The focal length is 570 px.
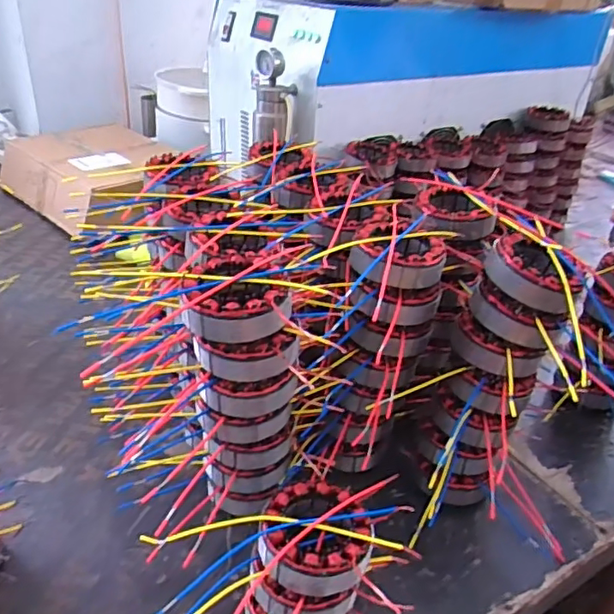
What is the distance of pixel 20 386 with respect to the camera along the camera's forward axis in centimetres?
73.1

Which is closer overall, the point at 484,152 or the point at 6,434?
the point at 6,434

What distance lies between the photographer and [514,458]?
0.662 m

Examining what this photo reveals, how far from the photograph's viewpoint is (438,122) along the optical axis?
1057 millimetres

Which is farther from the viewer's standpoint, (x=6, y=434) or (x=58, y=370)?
(x=58, y=370)

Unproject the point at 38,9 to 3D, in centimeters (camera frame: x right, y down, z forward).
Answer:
(-65.4, -72.5, 140.0)

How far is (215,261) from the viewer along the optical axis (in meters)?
0.477

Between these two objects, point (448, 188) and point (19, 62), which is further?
point (19, 62)

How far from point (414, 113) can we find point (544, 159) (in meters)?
0.322

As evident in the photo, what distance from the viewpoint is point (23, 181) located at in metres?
1.156

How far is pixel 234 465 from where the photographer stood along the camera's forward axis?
52.1cm

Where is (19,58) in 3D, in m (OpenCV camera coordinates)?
(-0.719, -0.620, 1.437)

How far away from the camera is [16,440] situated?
63.9 cm

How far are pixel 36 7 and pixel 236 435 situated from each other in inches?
53.63

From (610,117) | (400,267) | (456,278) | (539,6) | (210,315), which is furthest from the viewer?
(610,117)

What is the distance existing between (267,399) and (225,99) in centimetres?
79.6

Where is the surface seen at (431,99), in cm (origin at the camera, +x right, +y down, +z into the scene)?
(21.9, -36.5, 101.6)

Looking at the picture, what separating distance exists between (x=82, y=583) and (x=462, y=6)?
3.375ft

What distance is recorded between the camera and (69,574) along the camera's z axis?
1.661 feet

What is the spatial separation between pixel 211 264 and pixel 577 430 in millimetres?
515

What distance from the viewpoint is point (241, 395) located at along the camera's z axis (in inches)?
18.31

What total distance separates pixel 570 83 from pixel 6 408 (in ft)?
3.938

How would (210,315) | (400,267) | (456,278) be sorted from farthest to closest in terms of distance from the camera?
1. (456,278)
2. (400,267)
3. (210,315)
